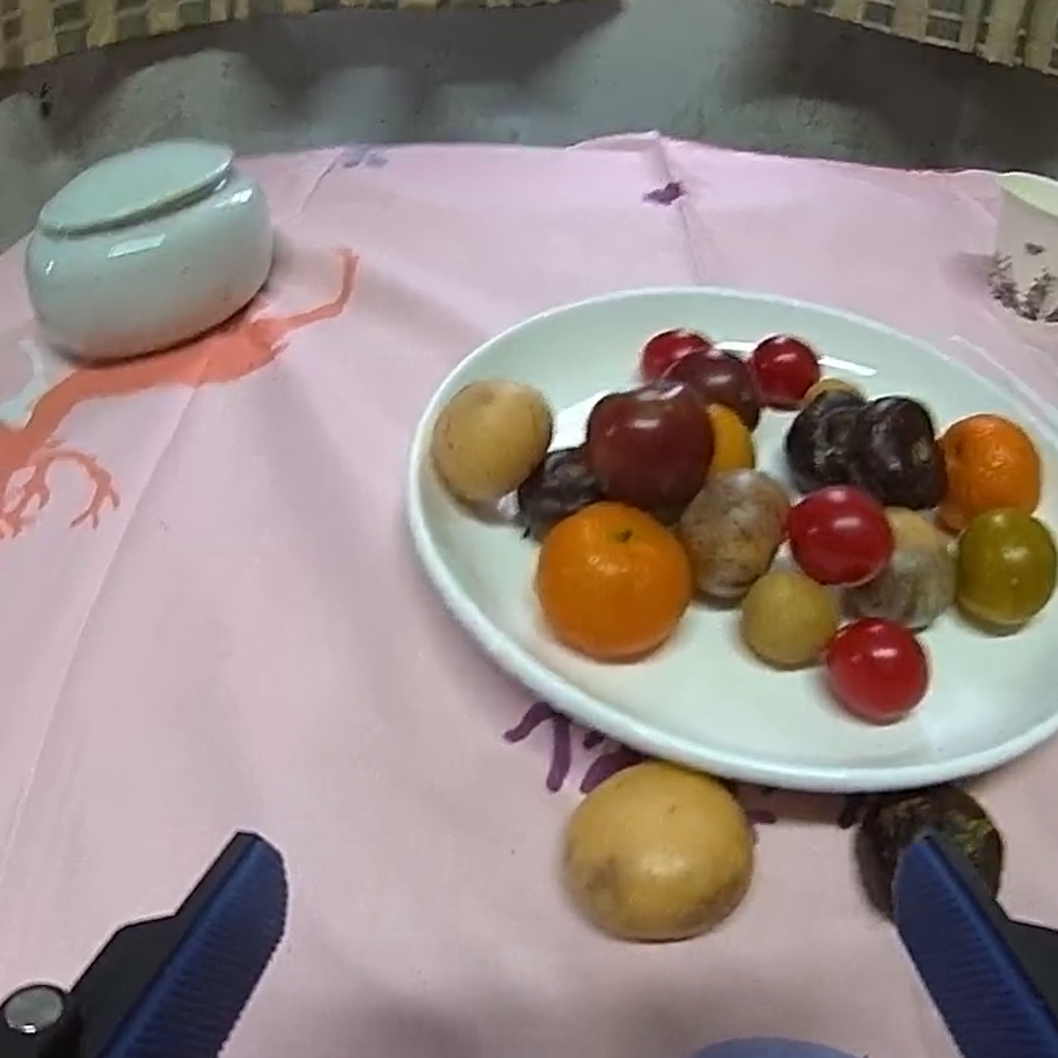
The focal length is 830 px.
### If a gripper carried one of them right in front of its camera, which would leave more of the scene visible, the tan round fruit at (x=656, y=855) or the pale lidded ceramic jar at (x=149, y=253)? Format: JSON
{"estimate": "the tan round fruit"}

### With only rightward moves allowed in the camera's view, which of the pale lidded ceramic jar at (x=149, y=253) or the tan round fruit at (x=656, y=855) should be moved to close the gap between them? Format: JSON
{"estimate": "the pale lidded ceramic jar"}

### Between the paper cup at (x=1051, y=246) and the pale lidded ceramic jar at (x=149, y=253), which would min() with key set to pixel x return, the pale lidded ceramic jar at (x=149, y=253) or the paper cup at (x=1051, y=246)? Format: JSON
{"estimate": "the pale lidded ceramic jar"}

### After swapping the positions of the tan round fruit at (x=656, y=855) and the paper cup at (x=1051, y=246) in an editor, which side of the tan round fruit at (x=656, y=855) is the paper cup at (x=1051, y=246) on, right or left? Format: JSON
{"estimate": "left"}

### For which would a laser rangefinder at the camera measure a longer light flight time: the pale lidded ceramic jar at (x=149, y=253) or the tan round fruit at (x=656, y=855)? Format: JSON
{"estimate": "the pale lidded ceramic jar"}

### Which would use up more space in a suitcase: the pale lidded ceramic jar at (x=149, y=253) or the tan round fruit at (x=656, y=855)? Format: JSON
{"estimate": "the pale lidded ceramic jar"}

